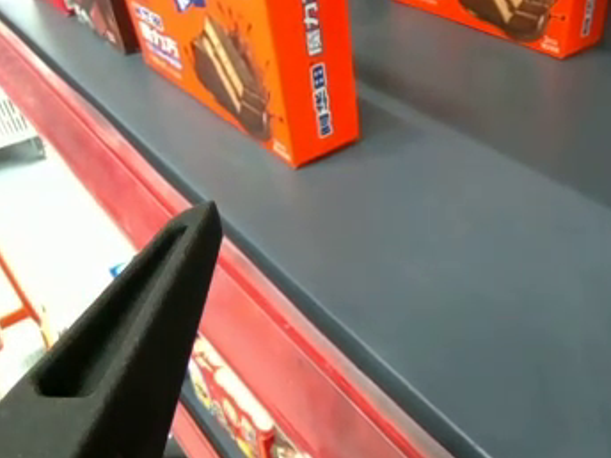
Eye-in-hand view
When you look at this photo, can you tell me which of the two, the spot at (228,201) or the spot at (114,437), is positioned farther away from the camera that took it? Answer in JSON. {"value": "spot at (228,201)"}
How far from the camera would you say the spot at (139,435) is, in inches? Answer in JSON. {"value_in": 3.5}
In this photo, does the spot at (100,325) lie less than 3 in from the point the shot was taken from? Answer in JSON. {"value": false}
The spot at (70,384) is how far from the camera, in inches? Answer in JSON. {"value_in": 3.4}
Depth to the spot at (38,391), please. Give it in inches. Answer in JSON. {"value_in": 3.3}
Estimate depth: the spot at (96,375). Give it in inches. Answer in JSON. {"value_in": 3.5}
How far from the spot at (228,201) is the spot at (139,435), in inches? Answer in JSON. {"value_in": 6.8}
